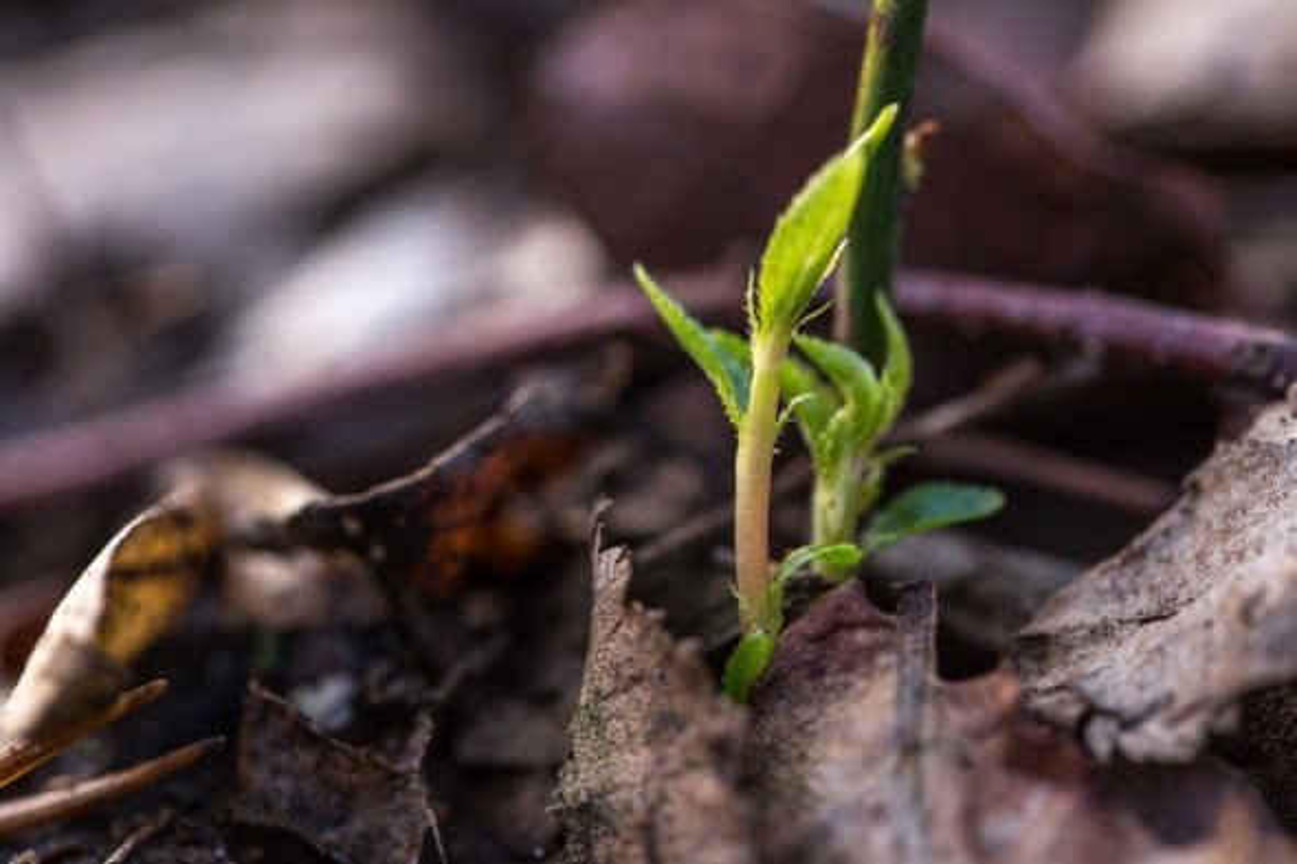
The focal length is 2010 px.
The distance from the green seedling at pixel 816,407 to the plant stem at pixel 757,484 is 14 millimeters.
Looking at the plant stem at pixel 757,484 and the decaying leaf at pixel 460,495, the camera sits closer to the plant stem.
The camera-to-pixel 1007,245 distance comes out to 217 millimeters.
